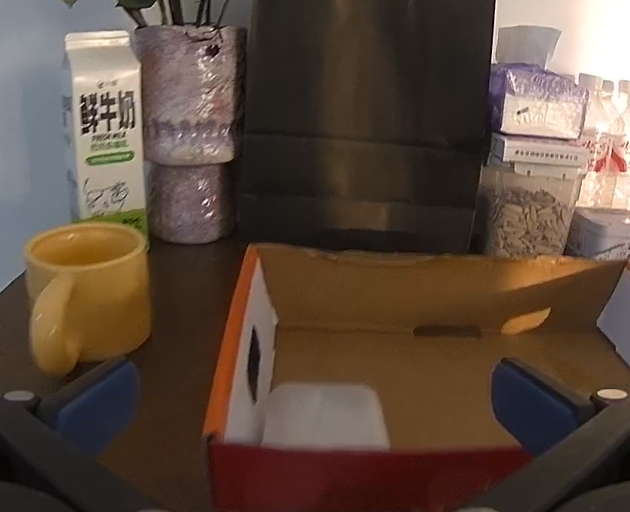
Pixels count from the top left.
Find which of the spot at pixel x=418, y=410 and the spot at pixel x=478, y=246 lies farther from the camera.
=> the spot at pixel x=478, y=246
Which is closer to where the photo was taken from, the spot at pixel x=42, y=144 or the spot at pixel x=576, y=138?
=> the spot at pixel x=576, y=138
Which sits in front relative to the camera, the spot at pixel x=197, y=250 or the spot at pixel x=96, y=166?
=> the spot at pixel x=96, y=166
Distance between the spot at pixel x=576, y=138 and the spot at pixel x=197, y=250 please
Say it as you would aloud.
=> four hundred thirty-two millimetres
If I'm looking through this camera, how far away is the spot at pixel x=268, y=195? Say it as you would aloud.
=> five hundred ninety-four millimetres
